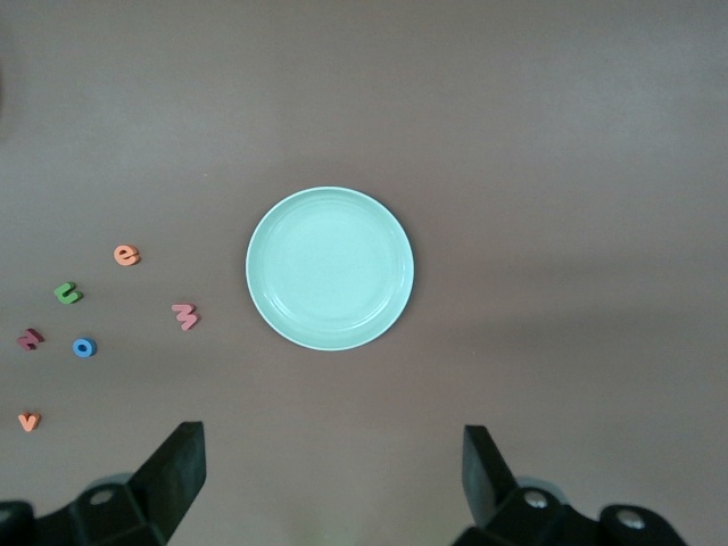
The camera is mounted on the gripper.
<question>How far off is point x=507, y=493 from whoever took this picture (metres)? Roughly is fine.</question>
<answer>It's about 0.11 metres away.</answer>
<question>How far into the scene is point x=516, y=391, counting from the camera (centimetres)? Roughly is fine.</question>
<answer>Point x=516, y=391 sits about 58 centimetres away.</answer>
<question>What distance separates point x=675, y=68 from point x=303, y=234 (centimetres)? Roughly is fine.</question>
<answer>About 47 centimetres.</answer>
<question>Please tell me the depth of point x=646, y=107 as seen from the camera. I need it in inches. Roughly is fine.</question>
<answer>Looks like 20 inches.</answer>
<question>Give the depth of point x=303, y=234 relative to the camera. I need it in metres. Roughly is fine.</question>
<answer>That's 0.53 metres.</answer>
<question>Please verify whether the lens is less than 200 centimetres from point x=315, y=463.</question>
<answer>yes</answer>
